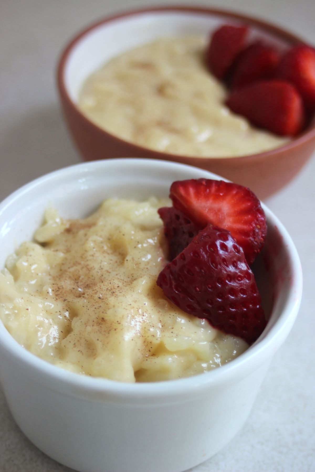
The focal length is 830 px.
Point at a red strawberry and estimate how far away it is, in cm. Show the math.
Location: (215, 284)
Endpoints: (186, 247), (258, 335)
Apparent size = √((258 - 186)² + (335 - 247)²) = 114 px
True size ≈ 3.3 cm
Distance from the camera = focal length × true size / apparent size = 830 × 3.3 / 114 = 24.0 cm
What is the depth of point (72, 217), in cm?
28.8
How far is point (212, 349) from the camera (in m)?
0.239
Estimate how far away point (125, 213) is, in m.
0.276
